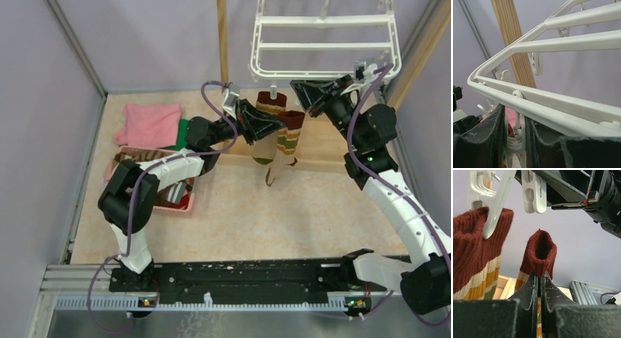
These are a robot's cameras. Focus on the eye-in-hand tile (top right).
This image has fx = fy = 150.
- pixel 488,45 depth estimate: 0.850 m
- nearer of pixel 455,10 and pixel 509,42: Pixel 509,42
- pixel 530,19 minus pixel 509,30 depth: 0.268 m
- closest between pixel 583,87 and pixel 547,12: Pixel 547,12
- dist pixel 547,12 to pixel 509,42: 0.280 m
- measured distance pixel 455,10 to pixel 583,87: 0.728 m
